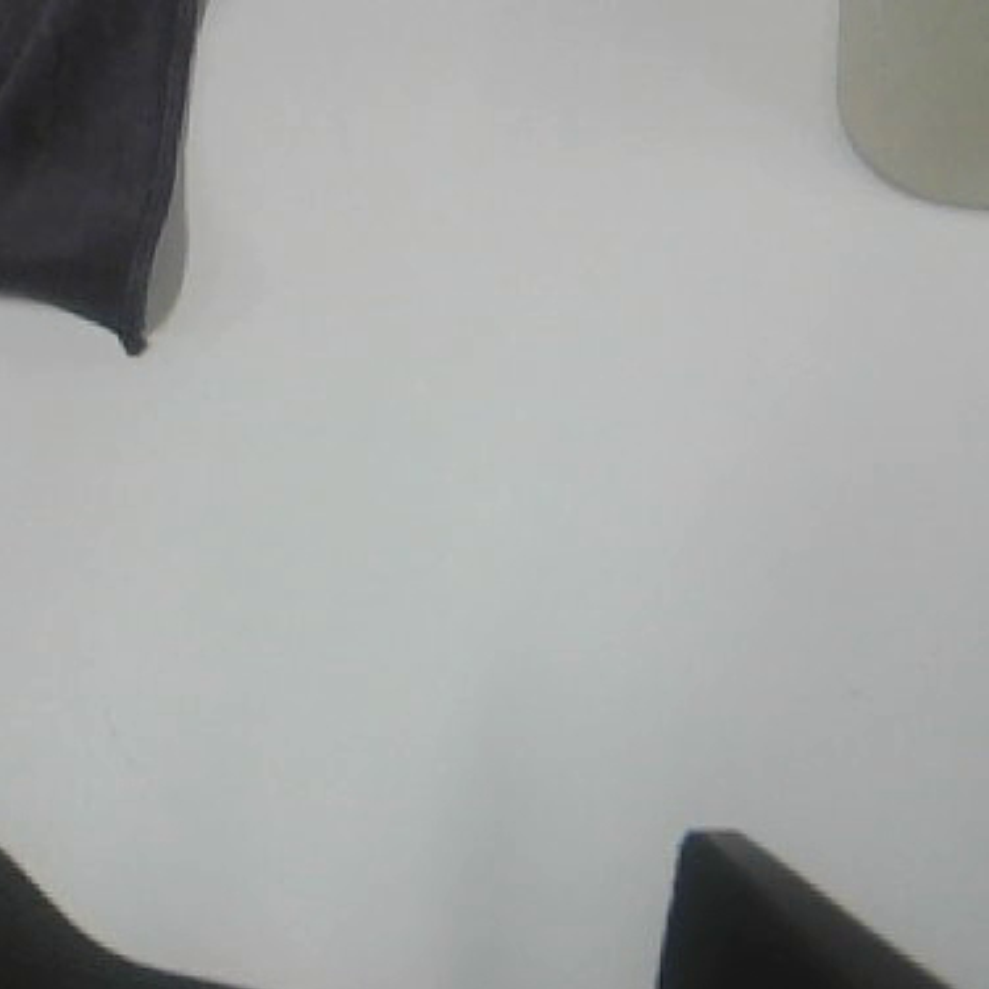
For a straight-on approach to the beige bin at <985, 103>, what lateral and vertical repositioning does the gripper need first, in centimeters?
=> right 14.9 / up 6.7
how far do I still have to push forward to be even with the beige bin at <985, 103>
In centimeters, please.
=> 20.7
